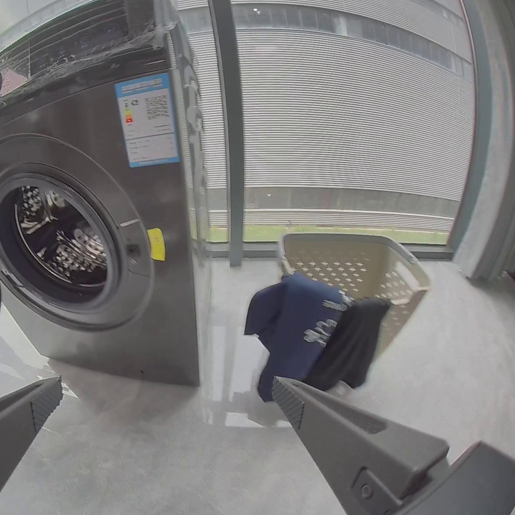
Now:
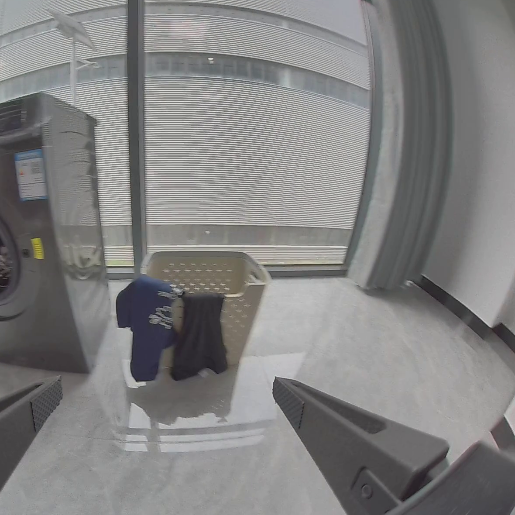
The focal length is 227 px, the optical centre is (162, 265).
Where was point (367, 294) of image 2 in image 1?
[472, 285]
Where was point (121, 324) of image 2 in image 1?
[248, 331]
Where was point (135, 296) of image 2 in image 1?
[289, 304]
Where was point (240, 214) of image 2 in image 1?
[351, 181]
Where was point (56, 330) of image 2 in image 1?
[168, 345]
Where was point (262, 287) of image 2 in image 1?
[423, 293]
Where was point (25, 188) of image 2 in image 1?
[137, 146]
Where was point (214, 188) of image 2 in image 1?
[323, 148]
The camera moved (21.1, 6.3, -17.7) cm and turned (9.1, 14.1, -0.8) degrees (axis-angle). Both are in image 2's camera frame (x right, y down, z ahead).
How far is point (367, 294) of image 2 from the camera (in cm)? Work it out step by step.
In image 1: (472, 285)
Lens distortion: too large to triangulate
Estimated depth: about 112.7 cm
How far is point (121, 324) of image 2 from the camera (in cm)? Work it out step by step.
In image 1: (248, 331)
Lens distortion: too large to triangulate
Estimated depth: about 71.4 cm
